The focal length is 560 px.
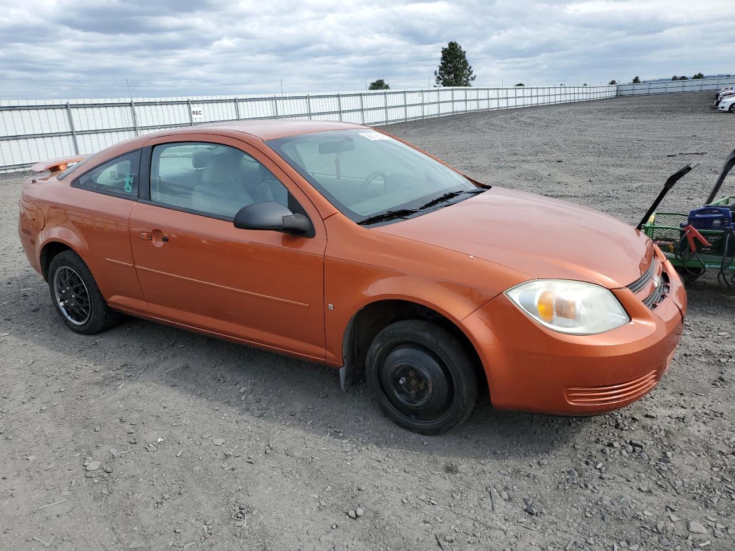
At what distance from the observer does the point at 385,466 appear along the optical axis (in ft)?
9.34

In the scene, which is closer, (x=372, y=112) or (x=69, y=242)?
(x=69, y=242)

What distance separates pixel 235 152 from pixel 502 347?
204cm

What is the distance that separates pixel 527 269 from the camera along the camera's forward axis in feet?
8.71

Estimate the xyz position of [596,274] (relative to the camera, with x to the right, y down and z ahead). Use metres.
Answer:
(1.10, 0.00, 2.71)

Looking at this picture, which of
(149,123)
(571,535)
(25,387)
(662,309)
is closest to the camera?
(571,535)

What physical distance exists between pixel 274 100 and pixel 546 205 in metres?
25.9

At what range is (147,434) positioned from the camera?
3.19m

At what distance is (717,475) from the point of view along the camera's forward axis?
264 cm

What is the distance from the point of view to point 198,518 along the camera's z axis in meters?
2.54

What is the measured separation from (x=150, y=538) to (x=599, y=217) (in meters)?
3.06

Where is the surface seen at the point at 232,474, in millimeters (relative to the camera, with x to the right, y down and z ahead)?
(-678, 997, 2826)

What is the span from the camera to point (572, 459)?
111 inches

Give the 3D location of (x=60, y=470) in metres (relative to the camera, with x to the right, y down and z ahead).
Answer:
(-1.58, 1.01, 2.91)

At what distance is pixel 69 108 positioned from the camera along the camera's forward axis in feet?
63.2

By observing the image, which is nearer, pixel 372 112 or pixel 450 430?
pixel 450 430

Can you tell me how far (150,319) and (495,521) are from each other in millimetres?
2803

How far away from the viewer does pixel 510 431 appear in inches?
121

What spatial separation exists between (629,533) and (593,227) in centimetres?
167

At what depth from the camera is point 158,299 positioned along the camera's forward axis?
3916 mm

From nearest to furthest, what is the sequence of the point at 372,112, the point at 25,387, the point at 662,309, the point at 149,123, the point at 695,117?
1. the point at 662,309
2. the point at 25,387
3. the point at 149,123
4. the point at 695,117
5. the point at 372,112

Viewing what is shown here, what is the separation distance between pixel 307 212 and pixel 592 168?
11190mm

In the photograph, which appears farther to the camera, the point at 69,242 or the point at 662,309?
the point at 69,242
